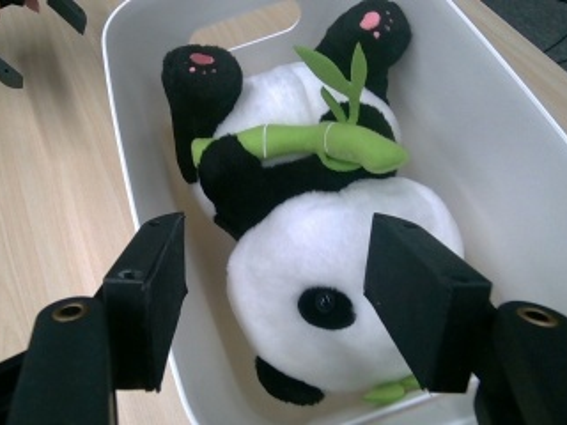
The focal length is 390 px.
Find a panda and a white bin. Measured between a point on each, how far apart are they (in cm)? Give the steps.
Panda: at (316, 333), depth ≈ 19.1 cm
White bin: at (497, 156), depth ≈ 19.8 cm
Difference across the image ≈ 13.1 cm
Depth difference = 19.8 - 19.1 = 0.7 cm
Total distance = √(difference across the image² + depth difference²) = √(13.1² + 0.7²) = 13.1 cm
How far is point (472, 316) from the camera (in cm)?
7.0
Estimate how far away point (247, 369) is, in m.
0.26
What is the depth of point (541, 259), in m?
0.19
